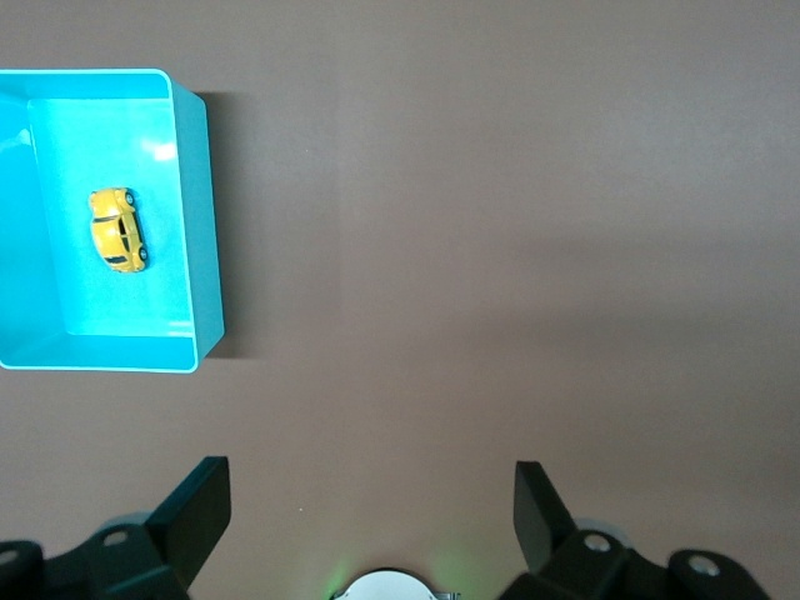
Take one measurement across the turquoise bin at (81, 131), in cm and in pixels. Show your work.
Actual span ≈ 32.8 cm
Edge pixels: (111, 70), (111, 369)
Apparent span = 369 - 70 = 299 px
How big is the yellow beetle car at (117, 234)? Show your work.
Actual span ≈ 10.2 cm
Edge pixels: (106, 188), (126, 271)
Apparent span = √((126 - 106)² + (271 - 188)²) = 85 px
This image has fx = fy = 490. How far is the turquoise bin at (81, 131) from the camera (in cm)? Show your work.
Distance = focal length · actual span / apparent span = 490 · 32.8 / 299 = 53.8 cm
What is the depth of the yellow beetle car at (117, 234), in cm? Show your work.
Distance = focal length · actual span / apparent span = 490 · 10.2 / 85 = 58.8 cm
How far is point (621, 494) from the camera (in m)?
0.678
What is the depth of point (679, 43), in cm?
54.0
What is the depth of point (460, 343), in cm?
63.4
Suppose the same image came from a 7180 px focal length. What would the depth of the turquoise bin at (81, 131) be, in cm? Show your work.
Distance = focal length · actual span / apparent span = 7180 · 32.8 / 299 = 787.6 cm
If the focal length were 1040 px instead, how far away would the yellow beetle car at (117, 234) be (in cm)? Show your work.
Distance = focal length · actual span / apparent span = 1040 · 10.2 / 85 = 124.8 cm
